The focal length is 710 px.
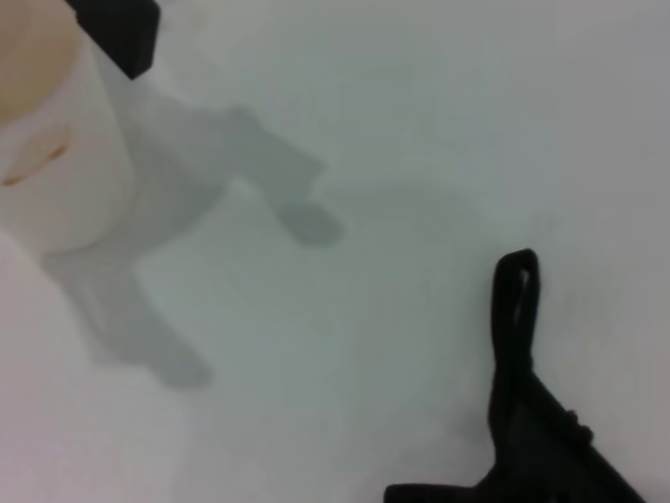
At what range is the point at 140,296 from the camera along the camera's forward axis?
0.256 m

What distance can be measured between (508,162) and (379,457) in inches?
4.82

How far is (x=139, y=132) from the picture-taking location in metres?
0.288

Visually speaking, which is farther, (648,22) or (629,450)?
(648,22)

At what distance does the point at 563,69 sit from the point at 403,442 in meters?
0.166

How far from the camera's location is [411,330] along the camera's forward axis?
0.809ft

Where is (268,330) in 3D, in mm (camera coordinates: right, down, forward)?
(-23, 28, 248)

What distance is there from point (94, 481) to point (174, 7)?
0.201 meters

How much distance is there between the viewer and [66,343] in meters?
0.250

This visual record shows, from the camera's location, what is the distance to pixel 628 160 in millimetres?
273

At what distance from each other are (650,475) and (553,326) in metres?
0.055

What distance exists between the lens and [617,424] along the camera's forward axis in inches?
9.10

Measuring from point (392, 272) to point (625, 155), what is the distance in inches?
4.03

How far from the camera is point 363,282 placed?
25.5cm

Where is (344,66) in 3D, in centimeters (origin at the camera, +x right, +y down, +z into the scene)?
(0.4, -7.7, 30.0)

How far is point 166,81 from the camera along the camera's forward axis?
29.9cm

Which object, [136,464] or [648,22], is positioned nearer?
[136,464]

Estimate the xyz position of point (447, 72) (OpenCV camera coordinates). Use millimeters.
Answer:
(46, -74, 296)

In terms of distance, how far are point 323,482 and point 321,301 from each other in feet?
0.202

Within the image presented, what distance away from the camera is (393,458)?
229 mm
